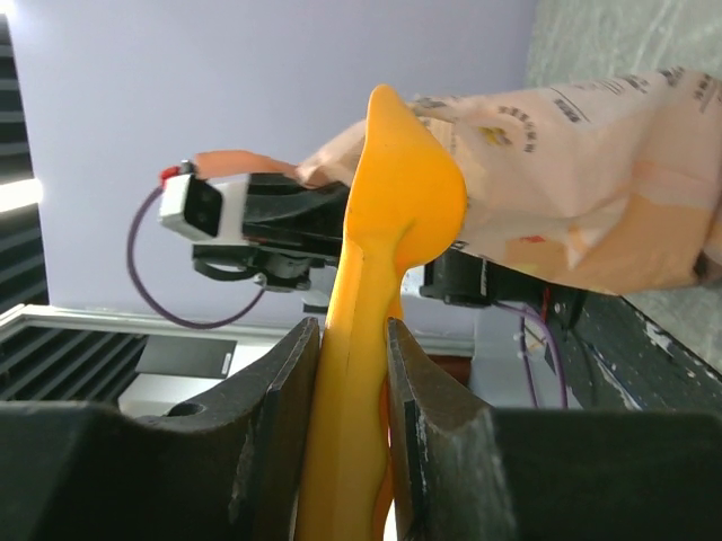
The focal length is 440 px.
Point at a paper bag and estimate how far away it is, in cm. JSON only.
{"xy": [592, 177], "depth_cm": 21.1}
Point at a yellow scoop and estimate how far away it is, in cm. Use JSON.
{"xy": [407, 191], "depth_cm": 17.4}
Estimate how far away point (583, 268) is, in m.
0.242
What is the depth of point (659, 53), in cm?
35.7
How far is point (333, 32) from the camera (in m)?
0.721
